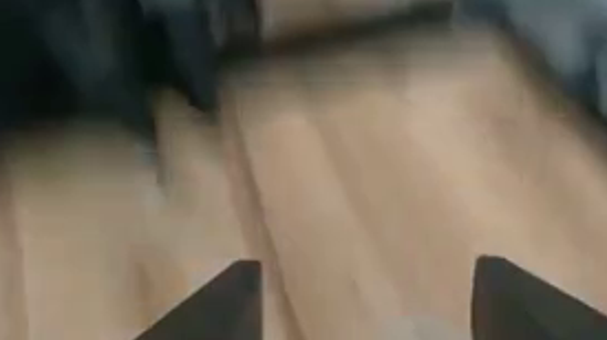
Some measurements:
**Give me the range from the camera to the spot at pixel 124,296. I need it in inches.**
That's 15.7 inches.

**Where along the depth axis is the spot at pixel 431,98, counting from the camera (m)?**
The depth is 0.510 meters.

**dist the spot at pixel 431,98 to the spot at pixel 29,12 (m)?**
Close to 0.296 meters.

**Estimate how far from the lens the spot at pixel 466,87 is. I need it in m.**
Depth: 0.519 meters.

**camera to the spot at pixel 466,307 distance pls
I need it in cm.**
Around 39.1 centimeters.

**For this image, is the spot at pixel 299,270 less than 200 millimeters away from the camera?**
no

